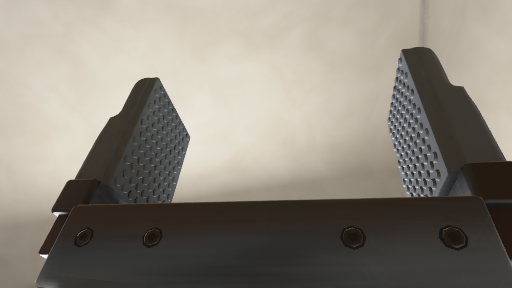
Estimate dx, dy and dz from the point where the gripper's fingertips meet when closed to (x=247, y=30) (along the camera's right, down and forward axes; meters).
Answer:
(-0.064, -0.724, 1.882)

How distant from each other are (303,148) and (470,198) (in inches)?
89.35

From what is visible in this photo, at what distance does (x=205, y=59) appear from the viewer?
204.4cm

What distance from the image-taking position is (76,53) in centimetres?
196.0

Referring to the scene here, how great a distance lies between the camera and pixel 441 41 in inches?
76.85

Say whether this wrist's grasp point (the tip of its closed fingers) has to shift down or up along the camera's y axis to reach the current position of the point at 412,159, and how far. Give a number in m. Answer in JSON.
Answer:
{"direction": "down", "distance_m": 0.023}

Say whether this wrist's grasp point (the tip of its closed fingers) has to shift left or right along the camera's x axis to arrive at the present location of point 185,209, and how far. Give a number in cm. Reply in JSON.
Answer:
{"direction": "left", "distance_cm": 2.5}

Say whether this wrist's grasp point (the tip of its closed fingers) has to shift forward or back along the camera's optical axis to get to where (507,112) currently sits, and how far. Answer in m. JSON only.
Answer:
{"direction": "forward", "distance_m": 1.421}

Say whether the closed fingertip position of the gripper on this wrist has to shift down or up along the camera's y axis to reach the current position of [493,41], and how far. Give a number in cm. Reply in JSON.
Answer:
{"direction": "up", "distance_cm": 50.6}

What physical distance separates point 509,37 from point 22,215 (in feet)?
10.56

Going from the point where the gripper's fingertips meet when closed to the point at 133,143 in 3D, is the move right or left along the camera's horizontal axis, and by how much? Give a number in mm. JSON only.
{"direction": "left", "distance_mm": 51}

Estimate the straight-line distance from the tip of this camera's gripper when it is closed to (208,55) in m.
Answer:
2.02

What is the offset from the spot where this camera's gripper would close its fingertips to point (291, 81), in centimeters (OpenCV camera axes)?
(23.8, -41.7, 201.3)

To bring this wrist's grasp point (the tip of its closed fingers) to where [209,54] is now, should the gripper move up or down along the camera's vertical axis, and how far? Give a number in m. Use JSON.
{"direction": "up", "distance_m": 0.574}

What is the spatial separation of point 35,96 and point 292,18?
176.1cm

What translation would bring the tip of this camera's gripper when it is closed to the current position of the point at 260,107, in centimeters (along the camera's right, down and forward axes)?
(2.3, -24.0, 205.0)

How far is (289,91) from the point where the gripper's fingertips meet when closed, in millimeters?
2076

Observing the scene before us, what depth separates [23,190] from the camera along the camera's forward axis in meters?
2.21

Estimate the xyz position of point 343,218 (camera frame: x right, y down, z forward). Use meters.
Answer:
(0.018, 0.015, 0.063)

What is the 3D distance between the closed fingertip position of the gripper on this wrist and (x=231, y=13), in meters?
2.02
